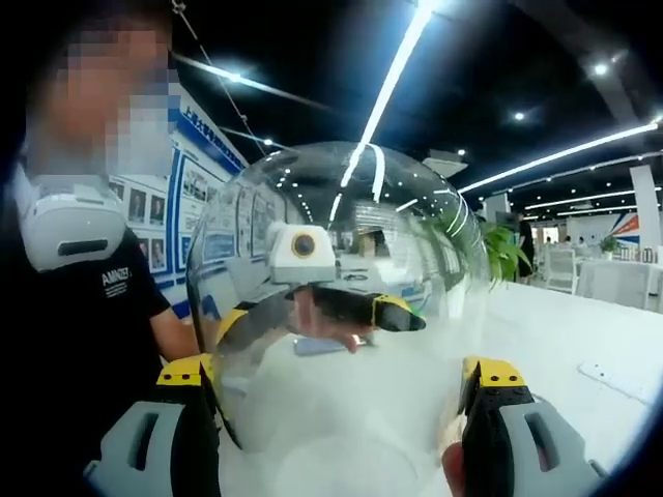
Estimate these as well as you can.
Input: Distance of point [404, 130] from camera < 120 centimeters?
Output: nope
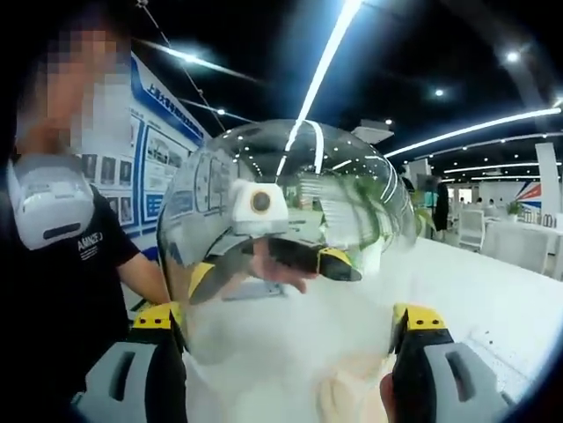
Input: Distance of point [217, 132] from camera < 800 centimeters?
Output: yep
